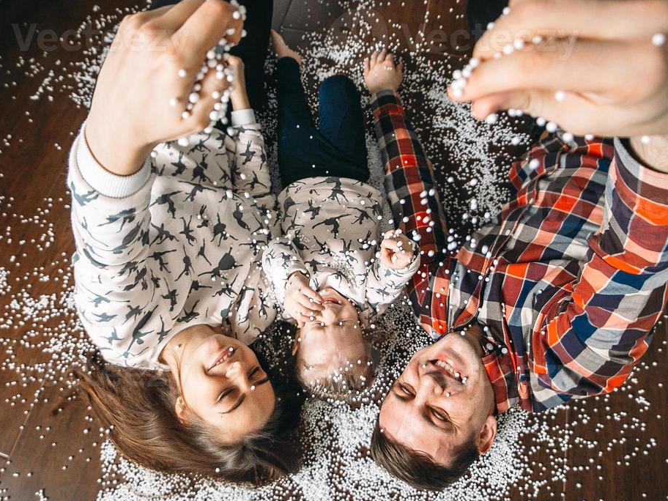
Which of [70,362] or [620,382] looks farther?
[70,362]

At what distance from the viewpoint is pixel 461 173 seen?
4.85 ft

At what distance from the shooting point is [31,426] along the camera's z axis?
1353 mm

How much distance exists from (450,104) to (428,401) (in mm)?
974

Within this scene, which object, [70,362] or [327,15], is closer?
[70,362]

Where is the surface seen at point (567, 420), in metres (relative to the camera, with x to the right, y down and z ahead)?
(0.63, 0.45, 1.26)

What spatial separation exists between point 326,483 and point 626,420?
0.81 m

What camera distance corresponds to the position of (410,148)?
135cm

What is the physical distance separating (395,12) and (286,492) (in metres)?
1.56

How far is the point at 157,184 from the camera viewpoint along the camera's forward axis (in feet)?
3.70

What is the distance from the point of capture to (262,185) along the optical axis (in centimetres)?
132

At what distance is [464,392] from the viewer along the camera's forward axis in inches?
40.5

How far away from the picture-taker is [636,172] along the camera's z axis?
0.63m

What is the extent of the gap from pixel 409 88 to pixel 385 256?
754 millimetres

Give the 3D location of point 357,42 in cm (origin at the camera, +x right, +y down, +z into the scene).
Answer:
(9, -72, 163)

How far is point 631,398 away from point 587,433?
6.2 inches

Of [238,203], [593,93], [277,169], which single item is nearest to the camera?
[593,93]

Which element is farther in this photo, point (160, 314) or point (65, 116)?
point (65, 116)

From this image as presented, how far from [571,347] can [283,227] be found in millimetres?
747

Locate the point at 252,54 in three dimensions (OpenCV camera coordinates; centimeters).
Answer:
(-23, -58, 142)

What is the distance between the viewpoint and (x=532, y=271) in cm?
108

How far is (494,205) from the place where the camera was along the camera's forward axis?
1.43 metres

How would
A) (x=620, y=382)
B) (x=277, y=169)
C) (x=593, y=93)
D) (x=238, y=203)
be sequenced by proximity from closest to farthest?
(x=593, y=93)
(x=620, y=382)
(x=238, y=203)
(x=277, y=169)
